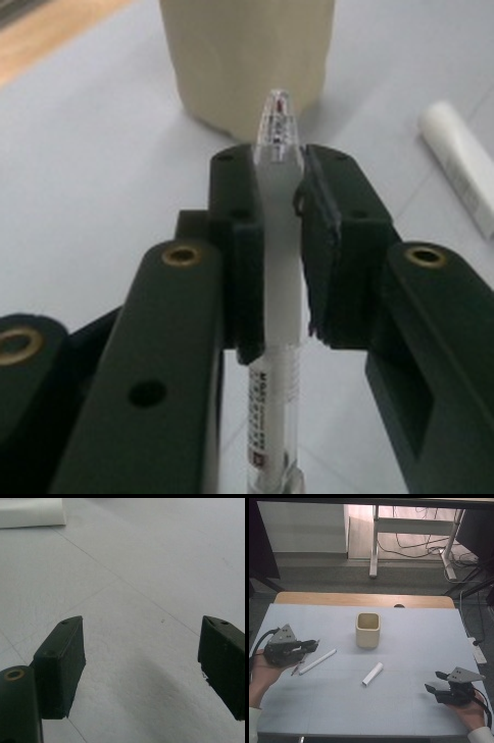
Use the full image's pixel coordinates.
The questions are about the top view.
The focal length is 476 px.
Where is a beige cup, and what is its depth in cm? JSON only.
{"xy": [248, 36], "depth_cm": 23.7}
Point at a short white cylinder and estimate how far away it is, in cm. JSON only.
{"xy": [473, 167], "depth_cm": 26.5}
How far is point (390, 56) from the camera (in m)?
0.36
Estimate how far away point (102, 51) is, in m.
0.38
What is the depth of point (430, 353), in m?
0.07
